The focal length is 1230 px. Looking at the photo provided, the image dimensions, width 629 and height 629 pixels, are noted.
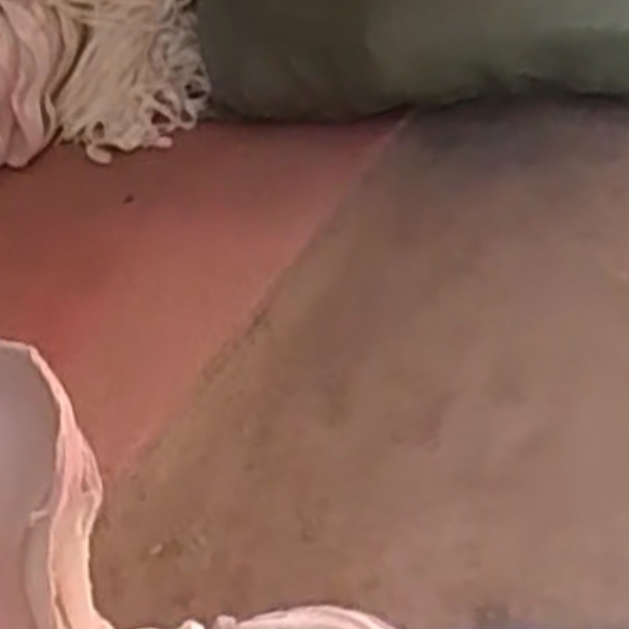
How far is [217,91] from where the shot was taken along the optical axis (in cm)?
144.1

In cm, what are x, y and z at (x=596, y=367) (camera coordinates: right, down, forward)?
(25.2, 4.6, 111.5)

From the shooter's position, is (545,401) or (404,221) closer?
(545,401)

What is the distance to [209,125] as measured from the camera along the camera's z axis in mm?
1452

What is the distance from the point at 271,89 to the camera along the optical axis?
142.5 centimetres

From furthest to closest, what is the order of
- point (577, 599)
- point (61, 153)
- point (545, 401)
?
point (61, 153)
point (545, 401)
point (577, 599)

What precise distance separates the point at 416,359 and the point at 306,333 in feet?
0.36

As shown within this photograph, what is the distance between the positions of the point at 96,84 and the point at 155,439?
542 mm

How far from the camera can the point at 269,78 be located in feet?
4.64

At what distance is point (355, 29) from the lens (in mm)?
1365

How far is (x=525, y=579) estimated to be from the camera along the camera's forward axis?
0.97 meters

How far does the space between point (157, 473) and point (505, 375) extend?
32.3 centimetres

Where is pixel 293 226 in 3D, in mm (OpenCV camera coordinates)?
(-23, -94, 1308)

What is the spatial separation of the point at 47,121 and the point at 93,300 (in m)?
0.28

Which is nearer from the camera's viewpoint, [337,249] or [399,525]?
[399,525]

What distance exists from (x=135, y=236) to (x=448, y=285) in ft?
1.14

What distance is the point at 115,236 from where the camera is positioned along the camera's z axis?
4.386 ft

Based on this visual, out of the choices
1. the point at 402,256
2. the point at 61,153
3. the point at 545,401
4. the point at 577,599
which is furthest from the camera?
the point at 61,153

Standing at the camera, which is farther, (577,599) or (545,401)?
(545,401)

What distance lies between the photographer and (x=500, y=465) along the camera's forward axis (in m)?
1.05

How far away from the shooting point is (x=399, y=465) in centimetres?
105.3

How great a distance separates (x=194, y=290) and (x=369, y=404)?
248 millimetres

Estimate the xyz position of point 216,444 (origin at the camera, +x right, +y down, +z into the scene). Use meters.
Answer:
(-0.084, 0.110, 1.059)
